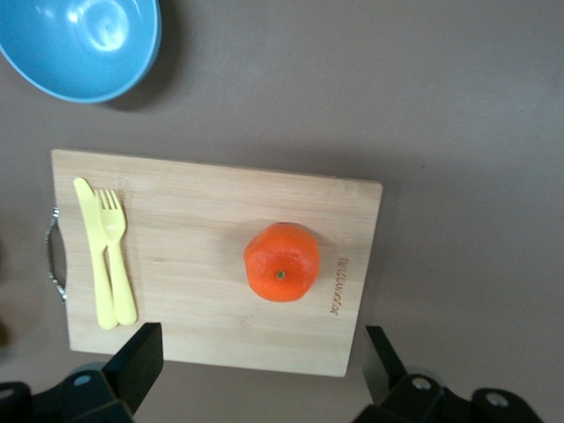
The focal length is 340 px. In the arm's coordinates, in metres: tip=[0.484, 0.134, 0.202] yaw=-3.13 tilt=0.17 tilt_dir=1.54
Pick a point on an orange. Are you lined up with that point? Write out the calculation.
Orange: at (280, 262)
Spot straight below the gripper: (274, 241)
Gap right in the picture: about 0.006 m
Gap up in the picture: about -0.017 m
Picture right, in the arm's axes = (cos(yaw), sin(yaw)) = (cos(-3.13), sin(-3.13)) = (-1.000, -0.012)
Picture up, in the arm's axes = (-sin(yaw), cos(yaw)) = (0.012, -1.000)
Move = gap right * picture right + gap up * picture up = 0.006 * (-1.000, -0.012) + (-0.017) * (0.012, -1.000) = (-0.006, 0.017) m
Goal = tip + move = (0.484, 0.134) + (-0.006, 0.017) = (0.478, 0.151) m
Distance to move = sqrt((-0.006)^2 + 0.017^2) = 0.018 m
Lined up (within 0.02 m)? 0.018 < 0.02, so yes
